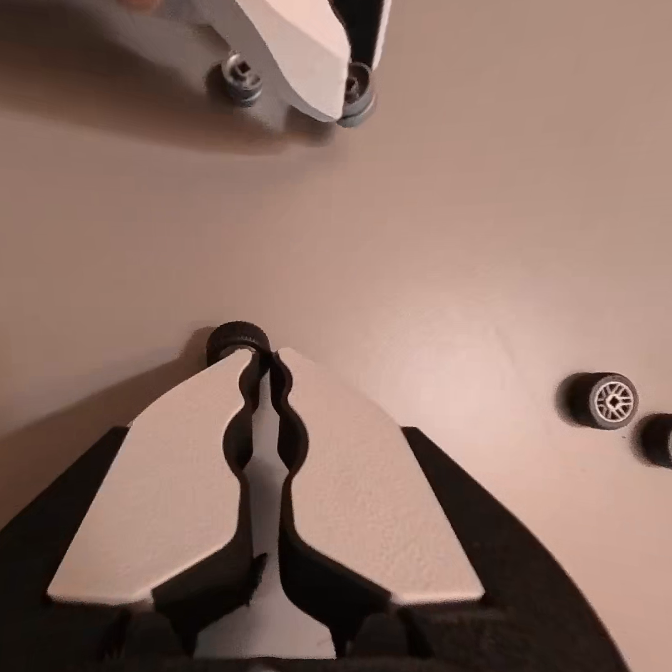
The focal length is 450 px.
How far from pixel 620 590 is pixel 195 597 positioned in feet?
0.61

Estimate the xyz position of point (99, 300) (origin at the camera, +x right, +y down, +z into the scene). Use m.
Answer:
(-0.081, -0.012, 0.143)

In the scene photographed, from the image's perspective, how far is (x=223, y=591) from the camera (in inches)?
2.58

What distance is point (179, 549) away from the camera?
0.208 ft

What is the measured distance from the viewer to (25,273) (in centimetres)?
13.8

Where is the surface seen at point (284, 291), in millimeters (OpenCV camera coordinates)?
(-20, -15, 159)

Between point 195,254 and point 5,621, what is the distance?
0.12 meters

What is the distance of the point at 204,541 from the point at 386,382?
0.354 feet

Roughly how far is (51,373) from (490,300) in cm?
15.8

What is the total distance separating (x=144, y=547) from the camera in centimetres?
6.3

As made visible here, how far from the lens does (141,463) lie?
0.08 m

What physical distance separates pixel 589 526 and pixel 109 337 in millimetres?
190

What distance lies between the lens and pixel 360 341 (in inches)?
6.48

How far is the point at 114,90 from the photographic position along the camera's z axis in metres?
0.15

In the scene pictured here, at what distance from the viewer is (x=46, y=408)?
136 millimetres

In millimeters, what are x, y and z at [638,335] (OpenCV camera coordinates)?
(112, 1, 192)

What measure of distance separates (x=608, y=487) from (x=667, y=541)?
0.03m

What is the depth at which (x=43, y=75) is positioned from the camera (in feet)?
0.48
